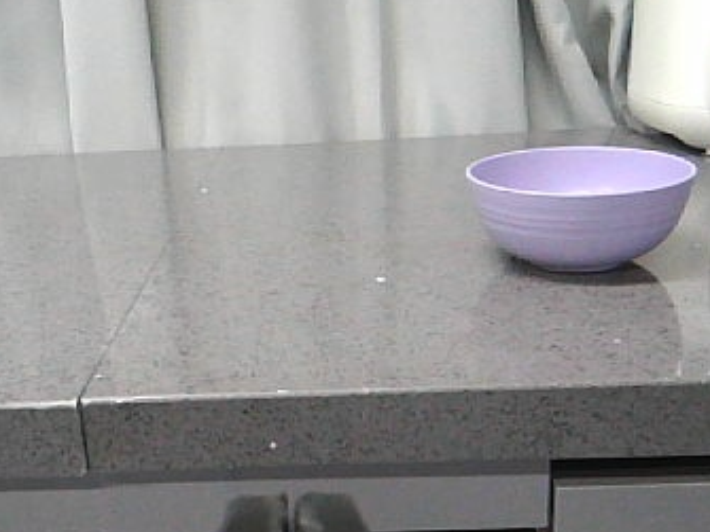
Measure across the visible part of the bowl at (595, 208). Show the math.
Actual span ~ 11.6 cm
Opposite edges: (477, 208), (683, 208)
Apparent span = 683 - 477 = 206 px
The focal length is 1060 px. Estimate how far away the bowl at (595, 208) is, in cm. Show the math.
Depth = focal length * actual span / apparent span = 1060 * 11.6 / 206 = 59.7 cm
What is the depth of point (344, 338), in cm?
56.8
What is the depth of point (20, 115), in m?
1.121
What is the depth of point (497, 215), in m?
0.629
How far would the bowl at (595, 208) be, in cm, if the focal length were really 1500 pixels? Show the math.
Depth = focal length * actual span / apparent span = 1500 * 11.6 / 206 = 84.5 cm
